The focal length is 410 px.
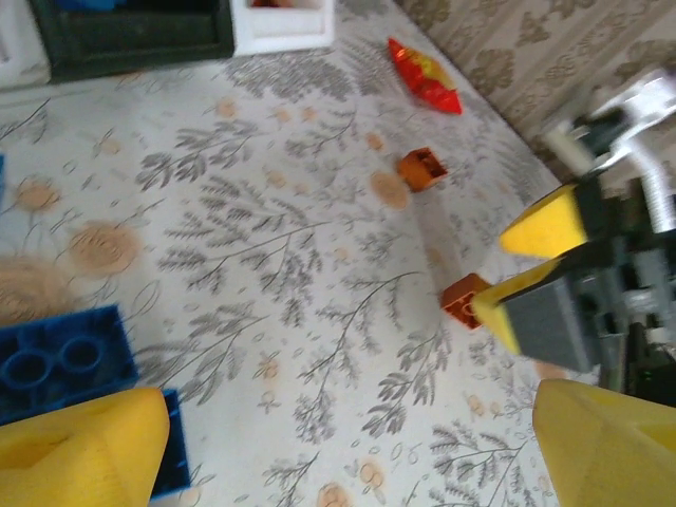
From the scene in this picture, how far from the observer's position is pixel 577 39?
549 millimetres

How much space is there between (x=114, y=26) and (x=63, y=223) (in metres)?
0.114

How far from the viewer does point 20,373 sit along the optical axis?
13.9cm

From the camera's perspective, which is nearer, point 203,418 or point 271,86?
point 203,418

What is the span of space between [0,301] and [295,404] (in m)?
0.133

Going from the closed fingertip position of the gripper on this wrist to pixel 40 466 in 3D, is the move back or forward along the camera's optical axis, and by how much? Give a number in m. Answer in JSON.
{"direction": "back", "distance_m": 0.032}

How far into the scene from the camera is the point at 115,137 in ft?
0.746

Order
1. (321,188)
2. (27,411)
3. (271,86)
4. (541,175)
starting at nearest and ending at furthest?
(27,411) → (321,188) → (271,86) → (541,175)

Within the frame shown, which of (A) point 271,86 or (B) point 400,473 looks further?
(A) point 271,86

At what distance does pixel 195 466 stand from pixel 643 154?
24.5cm

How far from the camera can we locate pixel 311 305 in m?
0.242

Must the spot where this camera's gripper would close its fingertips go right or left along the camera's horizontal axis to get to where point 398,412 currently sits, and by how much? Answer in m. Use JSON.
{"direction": "right", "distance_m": 0.031}

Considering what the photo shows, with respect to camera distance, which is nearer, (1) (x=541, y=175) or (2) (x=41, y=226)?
(2) (x=41, y=226)

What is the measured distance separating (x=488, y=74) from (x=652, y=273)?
53.5 cm

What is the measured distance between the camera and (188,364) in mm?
187

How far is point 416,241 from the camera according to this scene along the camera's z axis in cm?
33.0

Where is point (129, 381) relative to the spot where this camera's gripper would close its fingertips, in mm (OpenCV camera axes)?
(-80, 13, 57)

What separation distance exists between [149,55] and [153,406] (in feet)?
0.711

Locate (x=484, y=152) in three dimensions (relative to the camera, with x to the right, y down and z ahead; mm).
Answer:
(173, -123, 497)

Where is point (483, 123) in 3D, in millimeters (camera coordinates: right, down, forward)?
(188, -174, 545)

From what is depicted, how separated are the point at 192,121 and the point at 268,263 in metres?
0.108

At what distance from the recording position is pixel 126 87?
0.819 feet

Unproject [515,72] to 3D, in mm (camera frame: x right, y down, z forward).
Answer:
(259, -271, 607)

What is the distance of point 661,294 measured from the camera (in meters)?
0.187

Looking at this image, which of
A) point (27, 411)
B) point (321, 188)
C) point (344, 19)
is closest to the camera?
point (27, 411)

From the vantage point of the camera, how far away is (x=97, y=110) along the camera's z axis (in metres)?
0.230

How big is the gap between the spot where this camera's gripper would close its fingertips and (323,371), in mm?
134
